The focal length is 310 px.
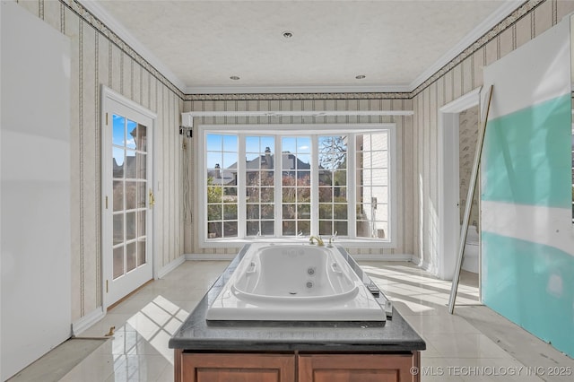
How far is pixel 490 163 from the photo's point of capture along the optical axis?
273 cm

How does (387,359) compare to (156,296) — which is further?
(156,296)

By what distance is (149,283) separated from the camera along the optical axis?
11.5 feet

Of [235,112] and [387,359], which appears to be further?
[235,112]

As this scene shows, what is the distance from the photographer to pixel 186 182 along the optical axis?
4566 millimetres

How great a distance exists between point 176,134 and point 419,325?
3.65 m

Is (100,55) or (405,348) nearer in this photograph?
(405,348)

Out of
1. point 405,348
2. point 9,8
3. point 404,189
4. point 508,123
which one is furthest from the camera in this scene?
point 404,189

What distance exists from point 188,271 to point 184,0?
9.81 ft

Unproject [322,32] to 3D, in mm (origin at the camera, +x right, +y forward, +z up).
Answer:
(330, 2930, 1473)

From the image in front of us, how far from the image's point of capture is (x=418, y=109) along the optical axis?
4281 millimetres

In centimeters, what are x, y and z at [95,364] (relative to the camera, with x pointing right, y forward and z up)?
(-116, 191, -105)

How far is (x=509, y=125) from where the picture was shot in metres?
2.50

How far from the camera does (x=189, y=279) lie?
3668 millimetres

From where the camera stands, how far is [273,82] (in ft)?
13.9

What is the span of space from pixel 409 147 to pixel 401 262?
1638 mm

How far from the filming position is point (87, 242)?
2451 mm

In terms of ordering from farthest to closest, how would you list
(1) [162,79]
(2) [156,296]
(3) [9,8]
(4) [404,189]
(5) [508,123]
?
(4) [404,189] → (1) [162,79] → (2) [156,296] → (5) [508,123] → (3) [9,8]

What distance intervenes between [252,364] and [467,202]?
2.29 metres

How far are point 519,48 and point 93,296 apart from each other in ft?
12.6

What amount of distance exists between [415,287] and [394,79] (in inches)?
104

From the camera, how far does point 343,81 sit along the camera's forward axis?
4.21m

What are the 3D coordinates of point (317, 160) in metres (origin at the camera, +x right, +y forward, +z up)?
(0.47, 4.76, 0.47)
